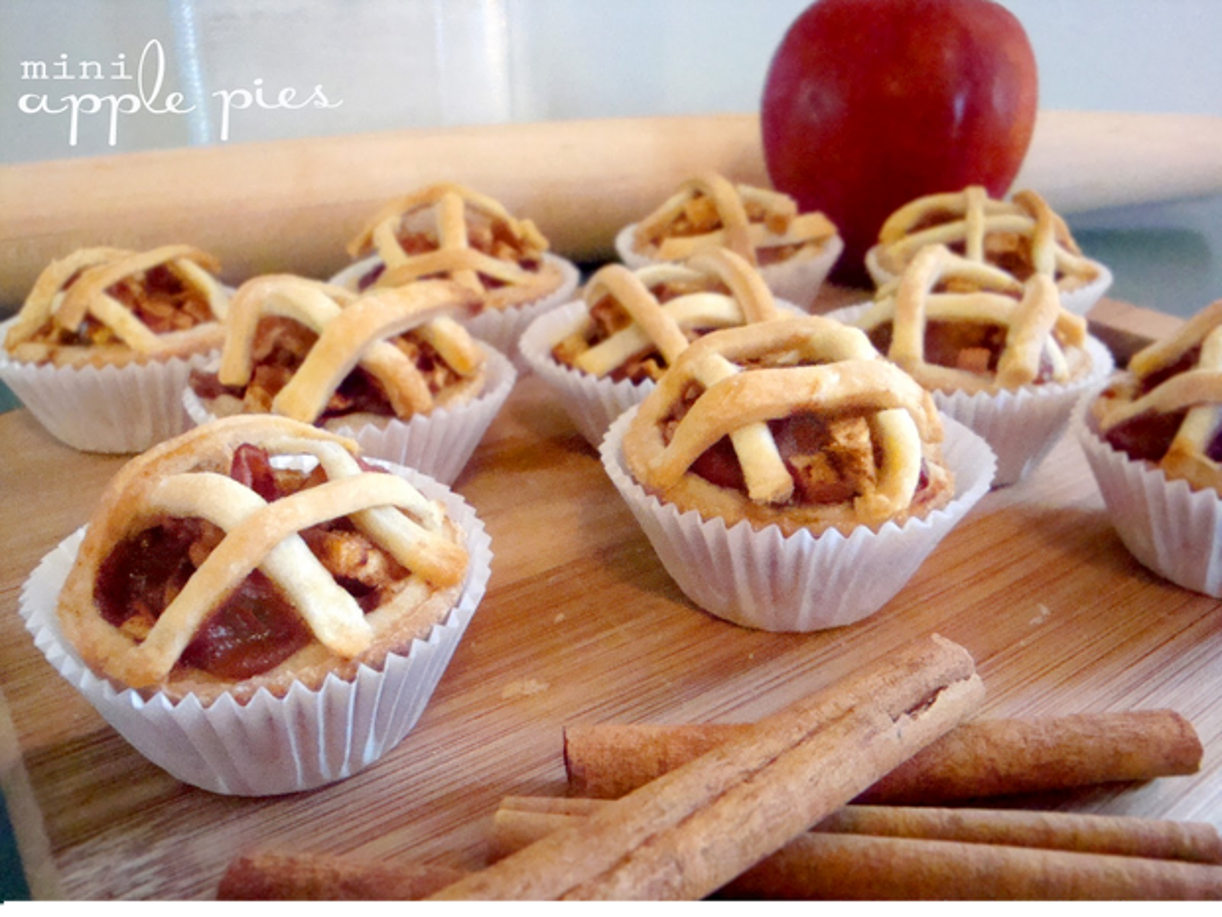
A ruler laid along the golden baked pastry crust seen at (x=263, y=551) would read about 5cm.
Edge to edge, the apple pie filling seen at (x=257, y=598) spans 4cm.
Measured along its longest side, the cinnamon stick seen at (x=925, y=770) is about 7cm.
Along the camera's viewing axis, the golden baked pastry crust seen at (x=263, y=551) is 16cm out.
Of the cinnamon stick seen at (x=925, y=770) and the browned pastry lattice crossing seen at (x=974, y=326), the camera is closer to the cinnamon stick.
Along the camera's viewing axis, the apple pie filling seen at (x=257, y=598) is 16cm out.
